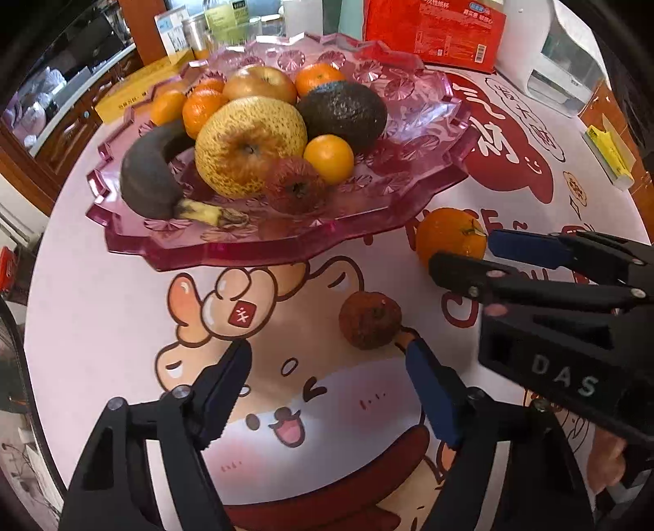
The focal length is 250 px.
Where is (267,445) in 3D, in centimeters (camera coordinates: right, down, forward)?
(-3.3, 9.8, 11.9)

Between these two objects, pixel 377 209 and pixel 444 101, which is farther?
pixel 444 101

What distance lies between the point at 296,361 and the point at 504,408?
0.108 meters

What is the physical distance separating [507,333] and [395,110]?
189 mm

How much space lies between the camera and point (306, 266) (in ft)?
0.512

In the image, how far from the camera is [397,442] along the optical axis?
0.390 ft

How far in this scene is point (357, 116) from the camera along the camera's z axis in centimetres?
13.5

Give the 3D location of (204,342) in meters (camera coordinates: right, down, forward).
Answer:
(-0.075, 0.041, 0.140)

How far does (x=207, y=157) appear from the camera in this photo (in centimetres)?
11.9

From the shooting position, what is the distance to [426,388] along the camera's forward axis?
0.281 feet

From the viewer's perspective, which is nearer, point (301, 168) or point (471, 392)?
point (471, 392)

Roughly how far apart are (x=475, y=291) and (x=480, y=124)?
254mm

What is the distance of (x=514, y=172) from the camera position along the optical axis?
0.625ft

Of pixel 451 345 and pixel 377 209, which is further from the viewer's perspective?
pixel 451 345

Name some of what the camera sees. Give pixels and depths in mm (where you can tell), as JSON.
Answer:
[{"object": "pink glass fruit bowl", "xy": [254, 253]}, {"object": "loose tangerine", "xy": [449, 235], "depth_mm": 125}, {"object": "small shrivelled brown fruit", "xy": [370, 321], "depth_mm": 119}, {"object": "yellow box", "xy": [135, 94]}, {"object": "white appliance", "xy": [563, 65]}]

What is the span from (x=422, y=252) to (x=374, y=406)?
94mm

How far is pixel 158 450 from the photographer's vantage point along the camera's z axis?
4.43 inches

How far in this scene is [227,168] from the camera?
12.3 cm
